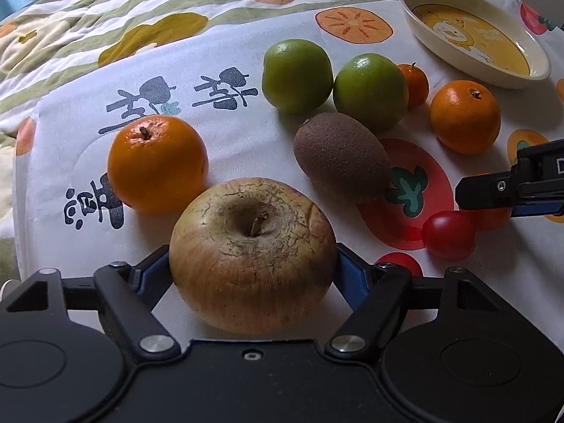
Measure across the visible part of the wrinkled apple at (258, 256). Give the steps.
Actual size ~ 6.5 cm
Edge pixels: (169, 256), (335, 256)
Size in pixels = 335 - 169 = 166 px
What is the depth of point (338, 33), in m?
0.299
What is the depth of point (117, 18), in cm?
72.8
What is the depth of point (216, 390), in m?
0.049
